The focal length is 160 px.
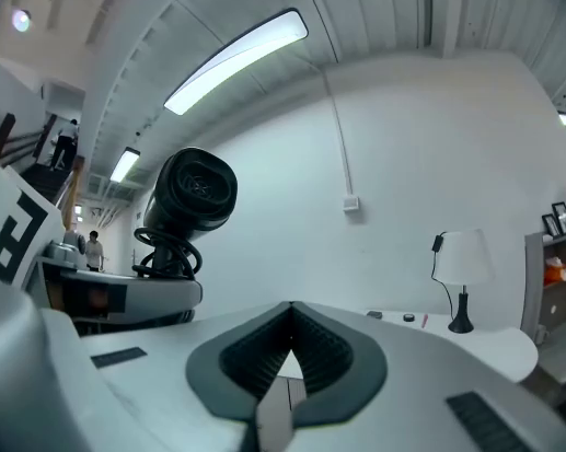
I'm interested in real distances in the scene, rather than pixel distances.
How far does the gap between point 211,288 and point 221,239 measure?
1.467 ft

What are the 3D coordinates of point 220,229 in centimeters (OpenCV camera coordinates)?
(-52.2, 3.0, 134.3)

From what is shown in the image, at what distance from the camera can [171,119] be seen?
1429 mm

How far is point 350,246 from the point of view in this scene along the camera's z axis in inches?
33.56

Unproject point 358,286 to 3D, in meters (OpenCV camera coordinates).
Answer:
(0.401, 0.327, 0.815)

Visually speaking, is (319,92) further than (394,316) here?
Yes

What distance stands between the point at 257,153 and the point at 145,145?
1.81 metres

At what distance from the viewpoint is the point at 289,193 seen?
3.473 feet

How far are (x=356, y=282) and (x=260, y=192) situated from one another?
863mm

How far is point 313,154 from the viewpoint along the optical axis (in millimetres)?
997

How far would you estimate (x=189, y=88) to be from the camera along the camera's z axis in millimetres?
864

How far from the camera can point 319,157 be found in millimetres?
978

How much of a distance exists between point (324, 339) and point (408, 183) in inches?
37.60

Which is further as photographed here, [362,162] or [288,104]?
[288,104]

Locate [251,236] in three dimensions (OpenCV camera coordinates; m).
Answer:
(-0.227, 0.079, 1.176)

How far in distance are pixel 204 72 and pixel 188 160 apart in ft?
4.05

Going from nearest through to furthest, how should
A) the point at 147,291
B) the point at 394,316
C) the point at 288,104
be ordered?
the point at 147,291, the point at 394,316, the point at 288,104

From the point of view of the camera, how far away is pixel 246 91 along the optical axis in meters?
1.24

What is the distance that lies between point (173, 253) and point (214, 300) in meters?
1.43

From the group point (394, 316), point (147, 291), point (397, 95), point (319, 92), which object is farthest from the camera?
point (319, 92)

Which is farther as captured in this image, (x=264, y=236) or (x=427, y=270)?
(x=264, y=236)

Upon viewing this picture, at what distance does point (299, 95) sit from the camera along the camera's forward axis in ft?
3.58

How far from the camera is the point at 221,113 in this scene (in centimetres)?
146.3
